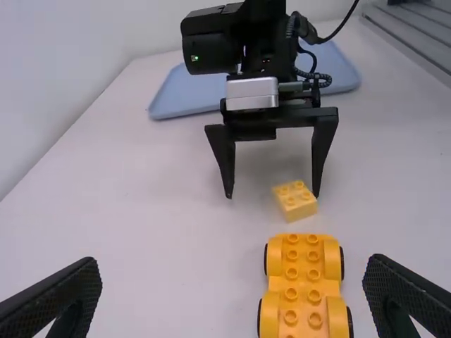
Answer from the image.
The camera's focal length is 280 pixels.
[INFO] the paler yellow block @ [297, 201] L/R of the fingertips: Right.
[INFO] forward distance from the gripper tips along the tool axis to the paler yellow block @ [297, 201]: 6 inches.
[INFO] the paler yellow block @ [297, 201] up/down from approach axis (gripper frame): Down 3 inches.
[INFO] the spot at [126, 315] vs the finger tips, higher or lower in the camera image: Lower.
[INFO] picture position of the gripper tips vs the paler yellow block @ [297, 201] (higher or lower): Lower.
